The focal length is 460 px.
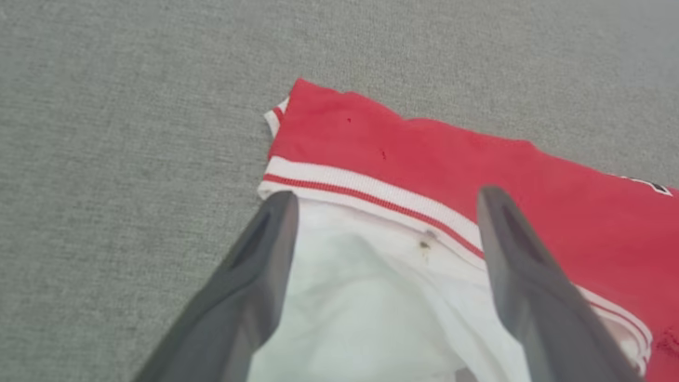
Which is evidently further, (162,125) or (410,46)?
(410,46)

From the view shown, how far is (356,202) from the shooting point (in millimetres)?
195

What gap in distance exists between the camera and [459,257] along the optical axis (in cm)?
18.3

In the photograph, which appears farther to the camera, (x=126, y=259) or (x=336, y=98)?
(x=336, y=98)

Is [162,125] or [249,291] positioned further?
[162,125]

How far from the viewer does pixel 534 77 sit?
0.906ft

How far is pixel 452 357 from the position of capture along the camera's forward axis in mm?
154

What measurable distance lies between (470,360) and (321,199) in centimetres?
8.6

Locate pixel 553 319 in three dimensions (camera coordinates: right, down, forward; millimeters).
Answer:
(34, 20, 69)

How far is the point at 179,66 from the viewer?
9.04 inches

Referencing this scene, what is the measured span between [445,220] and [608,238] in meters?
0.095

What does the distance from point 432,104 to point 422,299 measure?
122mm

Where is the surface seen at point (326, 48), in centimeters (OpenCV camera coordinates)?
(-0.7, -7.9, 25.4)

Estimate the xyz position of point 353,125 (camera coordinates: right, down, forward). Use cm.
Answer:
(0.7, -3.2, 21.8)

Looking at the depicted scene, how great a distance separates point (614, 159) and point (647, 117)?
61 millimetres

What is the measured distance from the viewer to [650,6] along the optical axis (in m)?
0.375

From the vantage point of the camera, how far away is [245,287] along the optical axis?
7.8cm

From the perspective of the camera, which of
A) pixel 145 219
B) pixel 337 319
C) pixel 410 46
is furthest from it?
pixel 410 46

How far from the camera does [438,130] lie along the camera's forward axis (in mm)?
227

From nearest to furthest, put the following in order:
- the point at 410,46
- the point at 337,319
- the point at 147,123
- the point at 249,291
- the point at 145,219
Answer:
1. the point at 249,291
2. the point at 337,319
3. the point at 145,219
4. the point at 147,123
5. the point at 410,46

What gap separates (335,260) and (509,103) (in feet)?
0.494

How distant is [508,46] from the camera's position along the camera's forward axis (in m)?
0.289

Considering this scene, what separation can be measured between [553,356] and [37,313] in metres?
0.167
